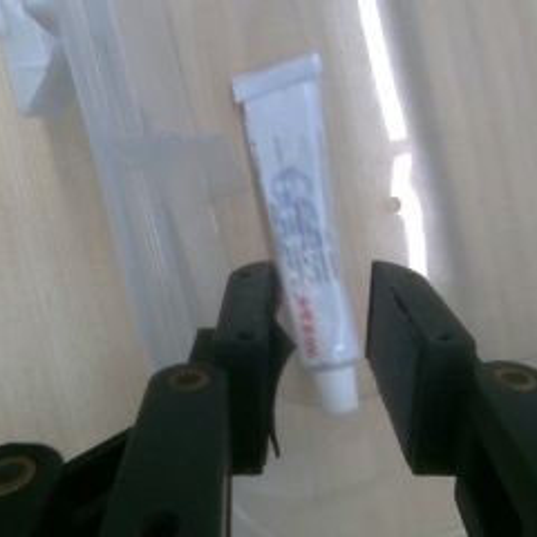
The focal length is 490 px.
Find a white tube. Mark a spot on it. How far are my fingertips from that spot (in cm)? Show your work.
Where the fingertips would meet: at (315, 296), depth ≈ 11.2 cm
White tube: at (276, 92), depth ≈ 17.7 cm
Ahead = object depth - fingertip depth = 17.7 - 11.2 = 6.5 cm
Right of the fingertips ≈ -0.9 cm
Down from the fingertips ≈ -7.0 cm
Total distance = sqrt(ahead^2 + right^2 + down^2) = sqrt(6.5^2 + (-0.9)^2 + (-7.0)^2) = 9.6 cm
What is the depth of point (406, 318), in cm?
8.0
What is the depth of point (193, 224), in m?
0.192
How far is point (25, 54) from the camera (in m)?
0.135
